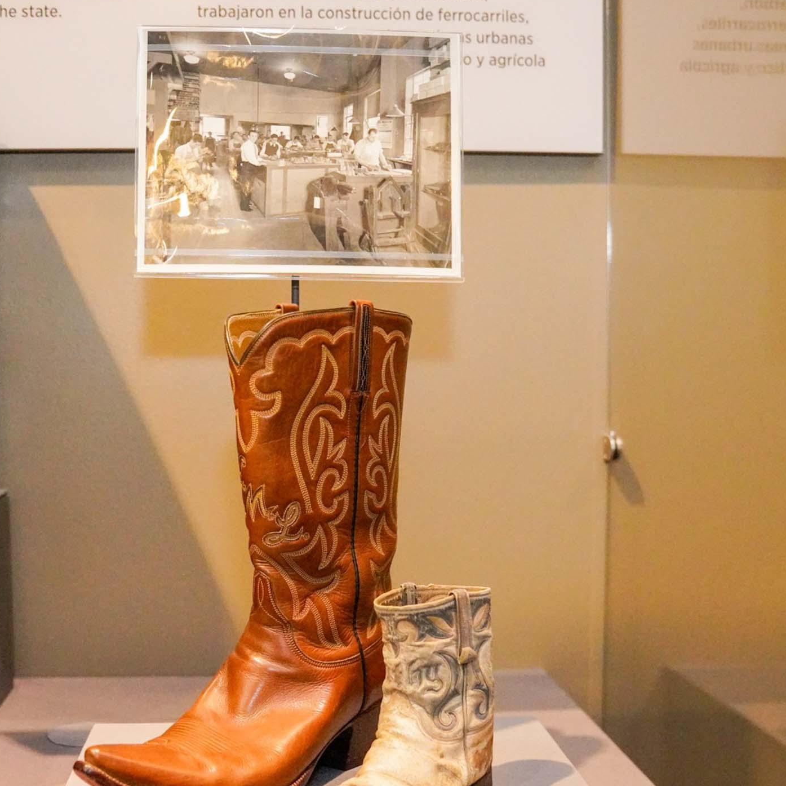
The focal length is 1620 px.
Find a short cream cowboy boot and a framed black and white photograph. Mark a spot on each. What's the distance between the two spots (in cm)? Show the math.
Short cream cowboy boot: pixel (422, 722), depth ≈ 112.2 cm
Framed black and white photograph: pixel (298, 155), depth ≈ 136.5 cm
Difference in the image plane ≈ 44.9 cm
Depth difference = 136.5 - 112.2 = 24.3 cm
Total distance = √(difference in the image plane² + depth difference²) = √(44.9² + 24.3²) = 51.1 cm
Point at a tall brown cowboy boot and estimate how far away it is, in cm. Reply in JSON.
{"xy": [296, 570], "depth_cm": 120.8}
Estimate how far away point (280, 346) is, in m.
1.174
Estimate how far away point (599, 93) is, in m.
1.568
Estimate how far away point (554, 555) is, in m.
1.630
